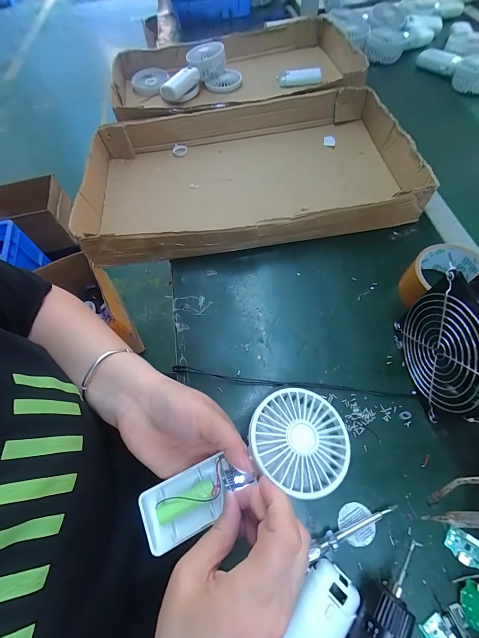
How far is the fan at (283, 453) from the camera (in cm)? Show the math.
Edge pixels: (137, 502), (345, 427)
Real size ≈ 19.4 cm
Size in pixels = √((345 - 137)² + (502 - 427)²) = 221 px
Focal length ≈ 270 px
Distance = focal length · real size / size in pixels = 270 · 19.4 / 221 = 23.7 cm
